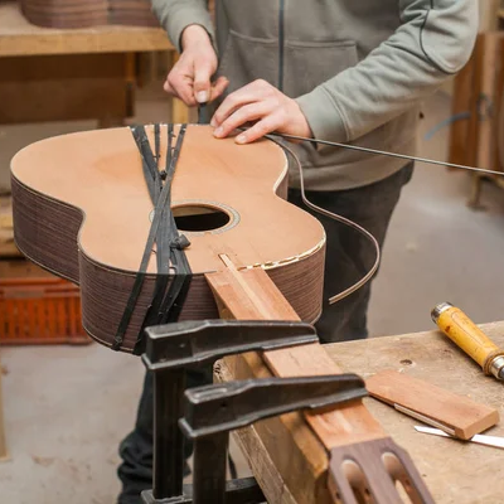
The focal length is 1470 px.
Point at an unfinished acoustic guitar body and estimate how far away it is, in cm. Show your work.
Pixel: (117, 218)
Endpoints: (14, 206), (324, 238)
Apparent span = sqrt((324 - 14)**2 + (238 - 206)**2) = 312 px
Actual span ~ 35.9 cm
Distance = focal length * actual span / apparent span = 1470 * 35.9 / 312 = 169.1 cm
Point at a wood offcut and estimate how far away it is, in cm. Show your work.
Pixel: (432, 403)
Endpoints: (367, 379), (493, 426)
Apparent span = sqrt((493 - 367)**2 + (426 - 379)**2) = 134 px
Actual span ~ 14.7 cm
Distance = focal length * actual span / apparent span = 1470 * 14.7 / 134 = 161.3 cm
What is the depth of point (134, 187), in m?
1.743
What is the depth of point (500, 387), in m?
1.670
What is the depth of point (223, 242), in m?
1.611
